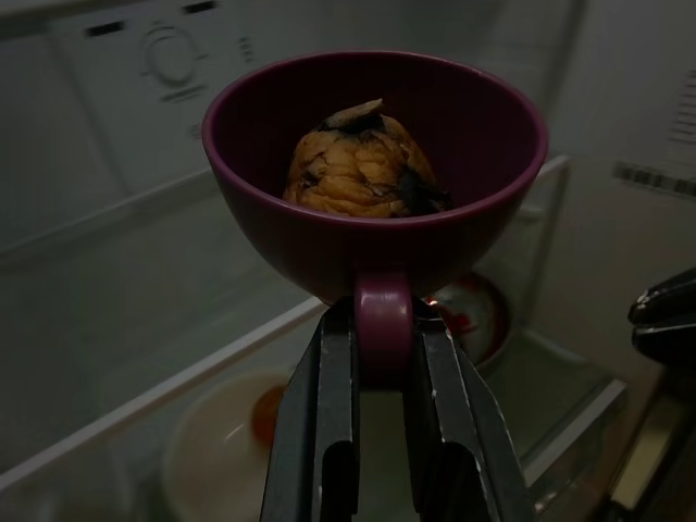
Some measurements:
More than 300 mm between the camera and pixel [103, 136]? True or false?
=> True
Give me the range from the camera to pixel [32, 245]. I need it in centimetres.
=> 38.2
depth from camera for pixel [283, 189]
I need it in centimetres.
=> 17.5
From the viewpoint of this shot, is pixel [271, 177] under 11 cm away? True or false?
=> False
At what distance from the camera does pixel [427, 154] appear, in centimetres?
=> 17.8
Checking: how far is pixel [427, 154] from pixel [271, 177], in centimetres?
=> 6.3
